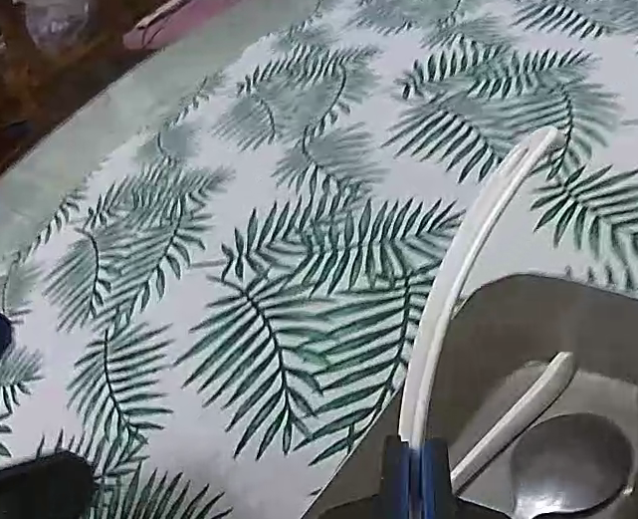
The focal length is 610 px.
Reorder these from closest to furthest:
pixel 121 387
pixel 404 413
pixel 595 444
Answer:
pixel 404 413 < pixel 595 444 < pixel 121 387

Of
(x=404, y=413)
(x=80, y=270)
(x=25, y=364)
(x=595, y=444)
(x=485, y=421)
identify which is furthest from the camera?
(x=80, y=270)

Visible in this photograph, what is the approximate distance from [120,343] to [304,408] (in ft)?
0.500

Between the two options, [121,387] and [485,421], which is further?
[121,387]

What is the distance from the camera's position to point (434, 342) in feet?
0.415

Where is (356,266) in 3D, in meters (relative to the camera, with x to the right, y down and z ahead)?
(0.021, 0.004, 0.341)

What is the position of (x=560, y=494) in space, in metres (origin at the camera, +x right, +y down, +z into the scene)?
(0.085, 0.084, 0.195)

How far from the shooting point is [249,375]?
0.311m

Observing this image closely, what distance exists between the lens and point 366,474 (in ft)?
0.638

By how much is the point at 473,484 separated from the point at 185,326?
0.203m

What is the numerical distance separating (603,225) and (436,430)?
150mm

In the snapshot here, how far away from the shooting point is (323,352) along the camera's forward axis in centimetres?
30.2

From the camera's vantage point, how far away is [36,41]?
163.0 cm

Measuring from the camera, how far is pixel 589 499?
0.189 meters

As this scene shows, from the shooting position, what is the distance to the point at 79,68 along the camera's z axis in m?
1.636

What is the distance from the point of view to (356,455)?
19.0 cm

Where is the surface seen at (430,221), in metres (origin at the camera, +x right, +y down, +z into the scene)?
(0.063, -0.022, 0.346)

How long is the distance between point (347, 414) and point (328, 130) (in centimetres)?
26.2

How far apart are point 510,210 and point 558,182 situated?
36 millimetres

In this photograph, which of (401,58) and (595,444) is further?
(401,58)

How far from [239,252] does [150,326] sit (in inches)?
2.90

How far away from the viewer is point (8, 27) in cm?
117.6

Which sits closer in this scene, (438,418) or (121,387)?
(438,418)
